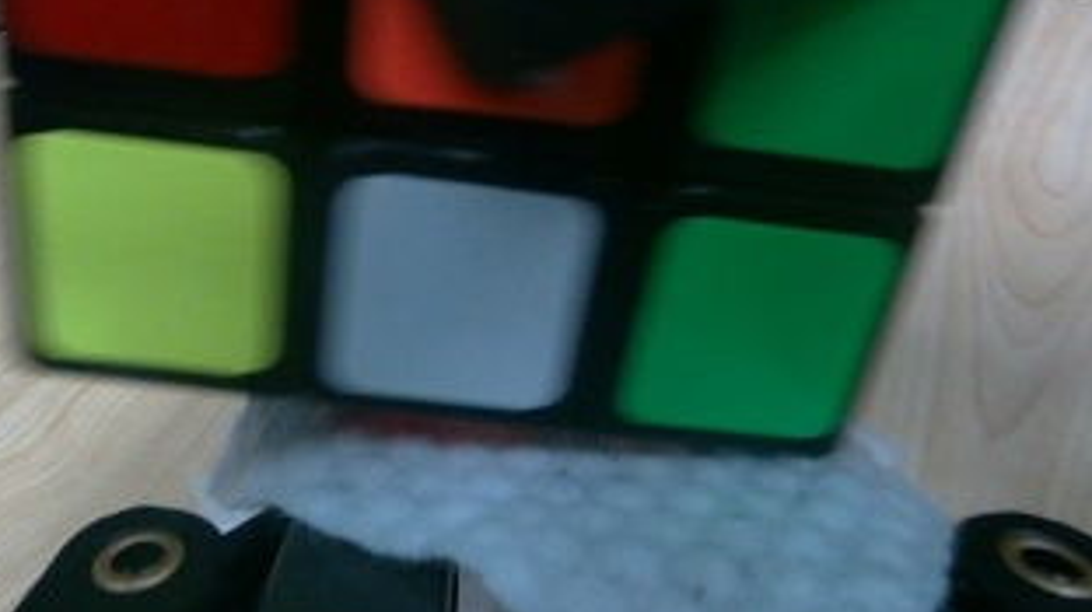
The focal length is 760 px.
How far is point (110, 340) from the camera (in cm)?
4.0
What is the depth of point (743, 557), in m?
0.076
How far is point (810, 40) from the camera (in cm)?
3.3
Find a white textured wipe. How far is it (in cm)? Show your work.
Position in the image: (684, 568)
Endpoints: (351, 540), (941, 578)
Size in pixels = √((941 - 351)² + (578 - 540)²) = 591 px
Real size ≈ 6.1 cm
Depth = focal length × real size / size in pixels = 760 × 6.1 / 591 = 7.8 cm
